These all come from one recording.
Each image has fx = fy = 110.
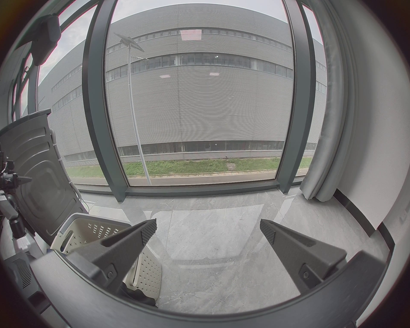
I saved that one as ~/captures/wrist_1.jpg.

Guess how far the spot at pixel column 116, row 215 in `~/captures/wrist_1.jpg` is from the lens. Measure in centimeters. 68.3 cm
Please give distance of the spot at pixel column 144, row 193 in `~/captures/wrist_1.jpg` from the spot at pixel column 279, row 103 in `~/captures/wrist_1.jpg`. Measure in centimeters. 131.9 cm
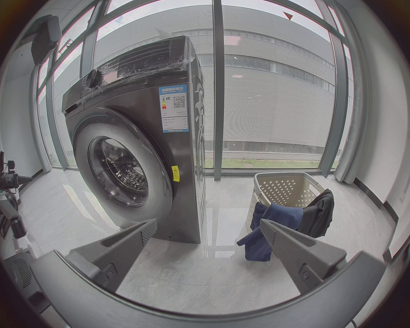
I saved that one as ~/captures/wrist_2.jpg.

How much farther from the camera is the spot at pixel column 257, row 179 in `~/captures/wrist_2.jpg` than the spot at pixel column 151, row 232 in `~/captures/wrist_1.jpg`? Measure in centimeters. 44.9 cm
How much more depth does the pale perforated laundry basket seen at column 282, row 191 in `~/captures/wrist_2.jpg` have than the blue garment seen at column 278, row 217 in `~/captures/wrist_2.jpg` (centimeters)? 27.0 cm
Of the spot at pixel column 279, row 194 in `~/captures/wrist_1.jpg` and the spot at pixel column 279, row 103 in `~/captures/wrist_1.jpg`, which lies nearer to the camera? The spot at pixel column 279, row 103 in `~/captures/wrist_1.jpg`
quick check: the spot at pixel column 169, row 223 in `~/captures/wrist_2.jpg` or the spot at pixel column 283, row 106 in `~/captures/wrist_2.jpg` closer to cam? The spot at pixel column 169, row 223 in `~/captures/wrist_2.jpg`
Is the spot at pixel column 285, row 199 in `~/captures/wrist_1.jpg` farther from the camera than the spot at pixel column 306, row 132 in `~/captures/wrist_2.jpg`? Nope
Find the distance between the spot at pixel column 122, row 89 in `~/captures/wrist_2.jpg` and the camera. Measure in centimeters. 20.8 cm
